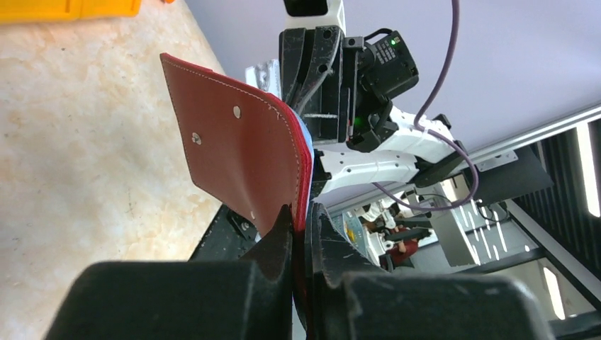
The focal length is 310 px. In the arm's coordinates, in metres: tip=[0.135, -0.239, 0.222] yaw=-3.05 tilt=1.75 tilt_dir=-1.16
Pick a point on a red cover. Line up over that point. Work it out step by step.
Red cover: at (246, 151)
Going straight down, the gripper lands at: (21, 335)
Gap right in the image: about -0.032 m (as if seen from straight overhead; perspective puts the point's pixel right of the landing spot)
Gap up in the image: about 0.026 m
Image right, in the arm's axes = (cos(yaw), sin(yaw)) = (cos(-3.05), sin(-3.05)) = (-0.996, -0.091)
Image up, in the arm's axes = (-sin(yaw), cos(yaw)) = (0.091, -0.996)
Move = gap right * image right + gap up * image up = -0.032 * (-0.996, -0.091) + 0.026 * (0.091, -0.996) = (0.034, -0.023) m
Goal = tip + move = (0.135, -0.239) + (0.034, -0.023) = (0.169, -0.262) m
Distance to move = sqrt(0.034^2 + (-0.023)^2) = 0.041 m
Lined up to begin with (within 0.02 m)? 0.041 >= 0.02, so no
